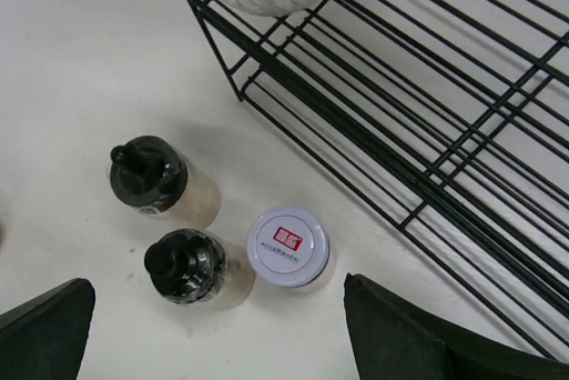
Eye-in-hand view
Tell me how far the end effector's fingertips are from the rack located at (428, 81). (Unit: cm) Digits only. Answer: 36.2
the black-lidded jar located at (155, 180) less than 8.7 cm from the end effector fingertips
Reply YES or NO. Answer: NO
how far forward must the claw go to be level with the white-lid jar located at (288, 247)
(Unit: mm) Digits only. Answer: 119
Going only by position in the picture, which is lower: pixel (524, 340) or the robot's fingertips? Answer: pixel (524, 340)
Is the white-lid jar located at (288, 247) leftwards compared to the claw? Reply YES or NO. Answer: NO
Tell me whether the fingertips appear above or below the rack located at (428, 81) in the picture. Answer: below
